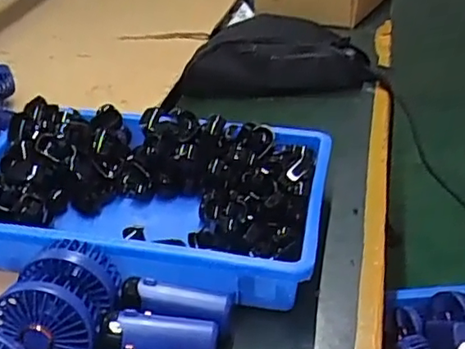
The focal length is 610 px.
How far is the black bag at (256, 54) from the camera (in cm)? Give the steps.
Endpoints: (165, 98), (376, 79)
Actual size ≈ 33.1 cm
Apparent size = sqrt((376 - 165)^2 + (98 - 79)^2) = 212 px
Depth = focal length * actual size / apparent size = 610 * 33.1 / 212 = 95.2 cm
